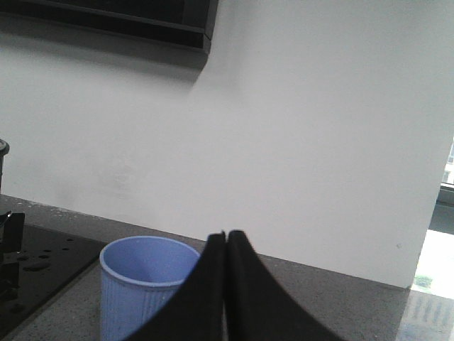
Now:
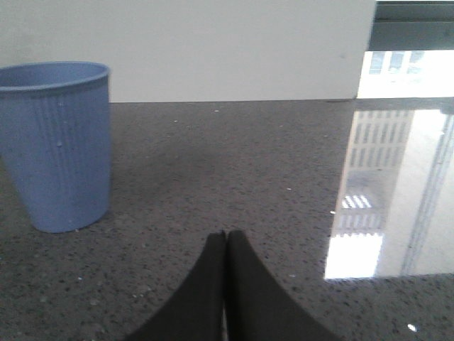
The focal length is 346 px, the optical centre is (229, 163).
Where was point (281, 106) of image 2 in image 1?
[332, 280]
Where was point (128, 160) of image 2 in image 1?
hidden
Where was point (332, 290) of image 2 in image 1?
out of view
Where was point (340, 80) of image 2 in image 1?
[394, 267]
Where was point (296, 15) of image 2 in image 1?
[359, 202]
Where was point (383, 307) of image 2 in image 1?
out of view
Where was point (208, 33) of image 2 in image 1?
[277, 198]
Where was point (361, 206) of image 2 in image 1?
out of view
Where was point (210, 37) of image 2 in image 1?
[278, 201]
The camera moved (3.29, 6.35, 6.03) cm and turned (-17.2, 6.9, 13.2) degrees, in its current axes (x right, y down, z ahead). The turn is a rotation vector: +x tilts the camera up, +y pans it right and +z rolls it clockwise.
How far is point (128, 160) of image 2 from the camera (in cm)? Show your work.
In image 1: hidden, so can't triangulate
Depth by eye ≈ 35.7 cm
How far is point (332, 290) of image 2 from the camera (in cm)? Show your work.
In image 1: out of view, so can't triangulate
Depth by eye ≈ 20.3 cm
